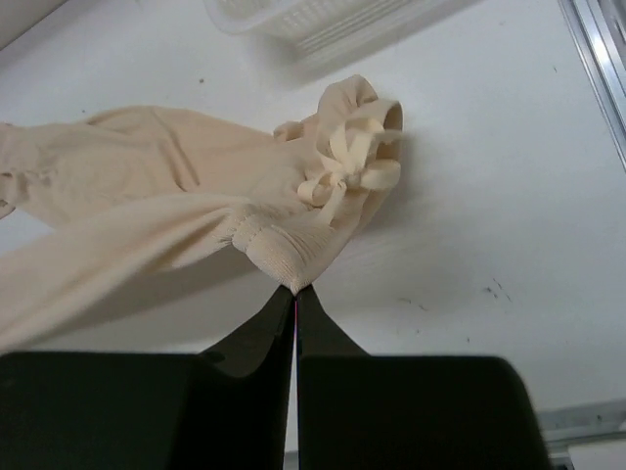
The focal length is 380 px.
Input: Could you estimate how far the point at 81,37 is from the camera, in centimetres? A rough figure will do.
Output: 56 centimetres.
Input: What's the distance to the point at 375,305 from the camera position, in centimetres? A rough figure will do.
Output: 43 centimetres.
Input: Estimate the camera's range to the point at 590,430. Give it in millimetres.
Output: 373 millimetres.
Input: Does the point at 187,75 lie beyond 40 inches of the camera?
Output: No.
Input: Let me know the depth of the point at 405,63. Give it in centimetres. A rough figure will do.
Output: 41 centimetres.
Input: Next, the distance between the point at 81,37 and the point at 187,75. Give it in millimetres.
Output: 203 millimetres.
